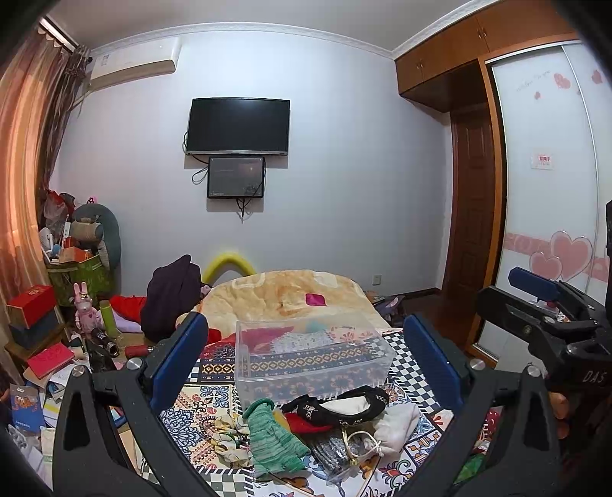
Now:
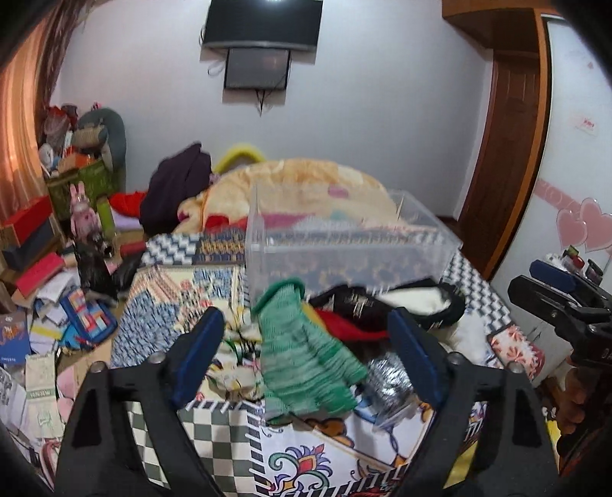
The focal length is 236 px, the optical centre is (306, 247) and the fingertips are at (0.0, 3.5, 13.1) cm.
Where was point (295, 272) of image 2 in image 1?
[273, 386]
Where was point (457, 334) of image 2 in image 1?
[380, 423]
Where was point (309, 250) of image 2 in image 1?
[281, 377]
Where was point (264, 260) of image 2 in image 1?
[249, 384]
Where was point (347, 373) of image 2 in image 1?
[297, 450]
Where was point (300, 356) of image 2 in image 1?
[271, 442]
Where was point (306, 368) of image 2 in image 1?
[275, 448]
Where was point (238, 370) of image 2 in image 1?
[237, 450]
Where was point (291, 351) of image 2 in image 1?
[266, 439]
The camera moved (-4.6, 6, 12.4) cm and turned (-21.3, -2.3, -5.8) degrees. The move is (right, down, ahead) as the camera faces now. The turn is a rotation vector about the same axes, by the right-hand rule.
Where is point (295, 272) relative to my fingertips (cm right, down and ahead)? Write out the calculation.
In image 1: (273, 386)
Lens distortion: too large to triangulate
Depth ≈ 23.1 cm
Right of the camera = (x - centre x) · depth / focal length = (295 - 306) · 23.1 / 236 = -1.1 cm
Down from the camera = (y - centre y) · depth / focal length = (272 - 247) · 23.1 / 236 = 2.4 cm
From the fingertips = (right, down, depth) - fingertips = (-1.1, 2.4, 23.1) - (0.0, 3.5, 13.1) = (-1.1, -1.1, 10.0) cm
Between the fingers? no
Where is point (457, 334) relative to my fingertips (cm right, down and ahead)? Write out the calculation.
In image 1: (380, 423)
Lens distortion: too large to triangulate
Depth ≈ 15.9 cm
Right of the camera ≈ 12.8 cm
Down from the camera ≈ 7.4 cm
From the fingertips = (right, down, depth) - fingertips = (12.8, 7.4, 15.9) - (0.0, 3.5, 13.1) = (12.8, 3.9, 2.8) cm
Between the fingers? no
